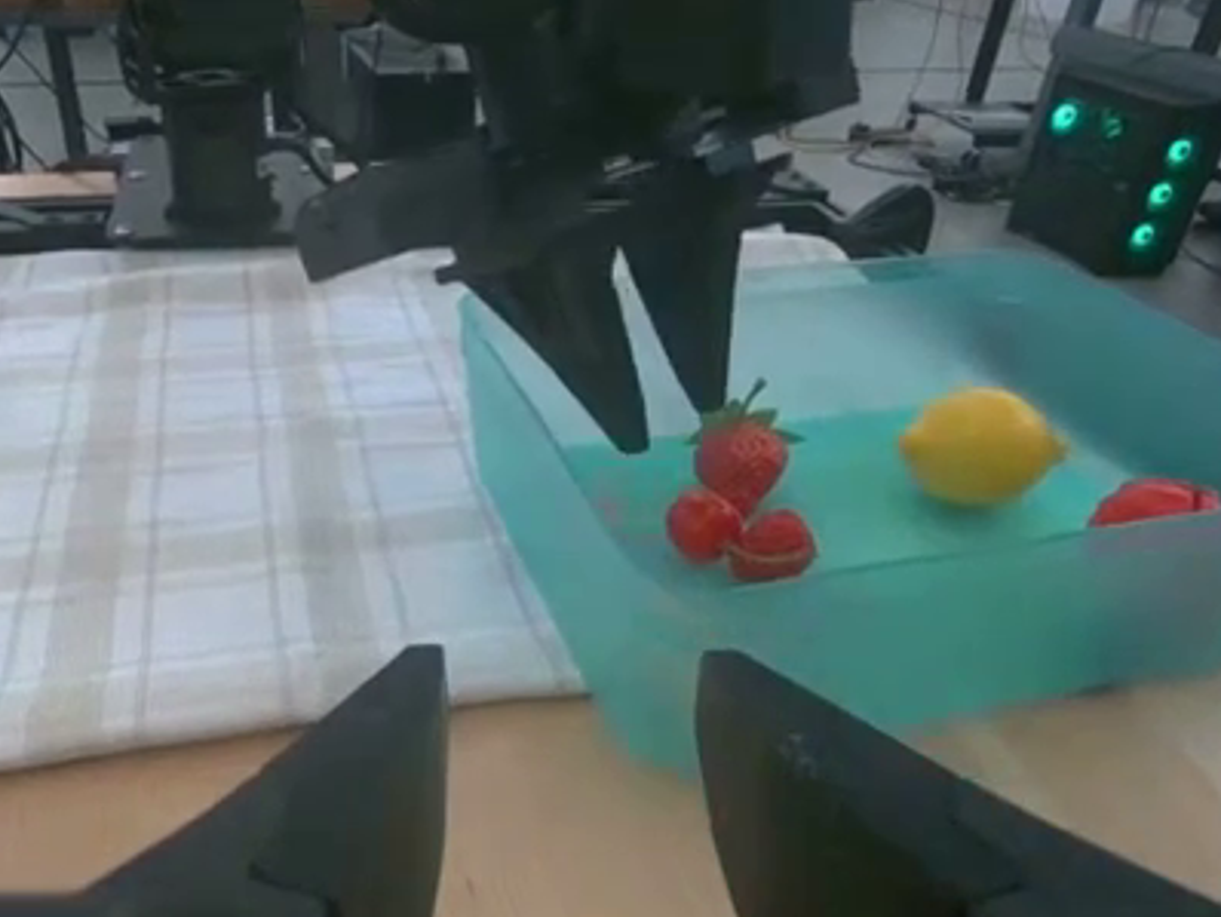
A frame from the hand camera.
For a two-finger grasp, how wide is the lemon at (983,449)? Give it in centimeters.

4.6 centimeters

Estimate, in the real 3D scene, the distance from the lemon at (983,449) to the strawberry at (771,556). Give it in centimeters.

9.8 centimeters

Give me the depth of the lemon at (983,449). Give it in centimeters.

35.5 centimeters

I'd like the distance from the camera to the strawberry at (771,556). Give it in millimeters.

326 millimeters

